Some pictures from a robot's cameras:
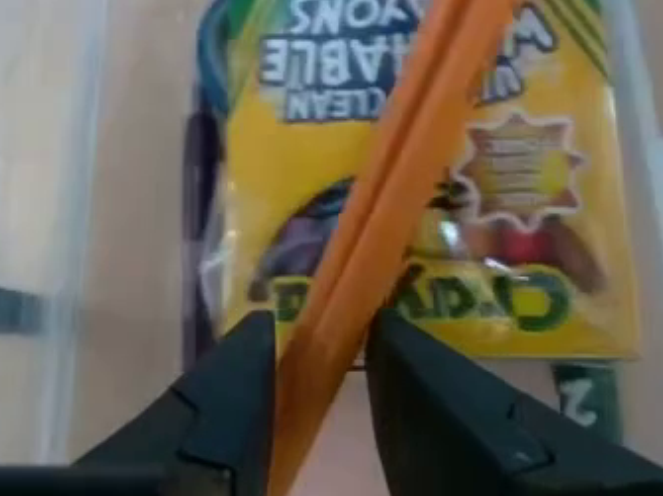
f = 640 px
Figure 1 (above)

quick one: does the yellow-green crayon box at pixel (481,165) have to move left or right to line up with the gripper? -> left
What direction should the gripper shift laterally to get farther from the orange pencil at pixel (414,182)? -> left
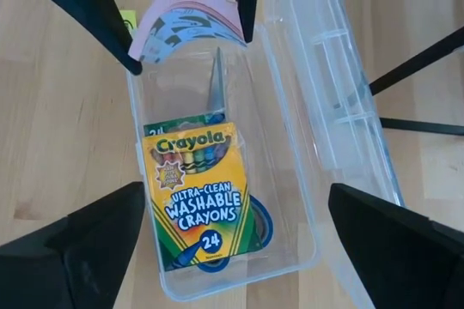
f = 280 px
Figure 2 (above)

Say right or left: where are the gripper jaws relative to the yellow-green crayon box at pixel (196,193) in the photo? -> right
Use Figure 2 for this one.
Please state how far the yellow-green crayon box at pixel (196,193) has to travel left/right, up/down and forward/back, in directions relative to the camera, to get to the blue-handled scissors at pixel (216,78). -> right by 17 mm / up by 101 mm / forward by 68 mm
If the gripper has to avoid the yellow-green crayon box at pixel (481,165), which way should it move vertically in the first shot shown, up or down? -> down
